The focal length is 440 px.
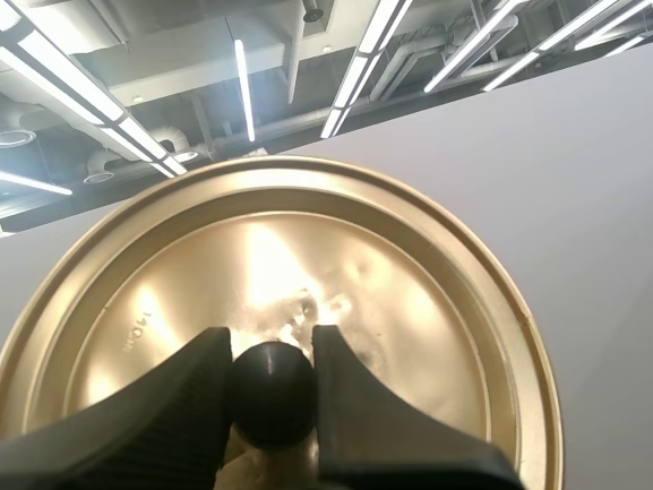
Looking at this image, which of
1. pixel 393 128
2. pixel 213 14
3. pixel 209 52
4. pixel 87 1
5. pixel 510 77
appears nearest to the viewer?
pixel 393 128

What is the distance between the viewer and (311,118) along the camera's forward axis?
14.871ft

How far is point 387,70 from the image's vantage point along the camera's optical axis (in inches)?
173.06

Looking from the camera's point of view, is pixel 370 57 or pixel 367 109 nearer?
pixel 370 57

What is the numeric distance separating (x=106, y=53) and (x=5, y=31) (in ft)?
2.767

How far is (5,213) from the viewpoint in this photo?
12.998 ft

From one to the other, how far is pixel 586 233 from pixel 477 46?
3885mm

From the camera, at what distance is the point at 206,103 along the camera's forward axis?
12.791ft

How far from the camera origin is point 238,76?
11.876 ft

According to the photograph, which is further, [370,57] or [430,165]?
[370,57]

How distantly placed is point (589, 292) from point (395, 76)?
169.06 inches

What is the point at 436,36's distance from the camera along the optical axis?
4.282m

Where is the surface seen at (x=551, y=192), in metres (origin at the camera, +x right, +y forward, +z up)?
(0.303, 0.592, 0.070)

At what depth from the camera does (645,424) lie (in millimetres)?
600

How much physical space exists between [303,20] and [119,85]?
1.412m

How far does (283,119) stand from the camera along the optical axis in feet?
15.034

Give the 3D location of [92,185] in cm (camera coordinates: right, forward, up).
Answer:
(-218.0, 406.9, 55.9)

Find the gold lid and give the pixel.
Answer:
[294, 264]
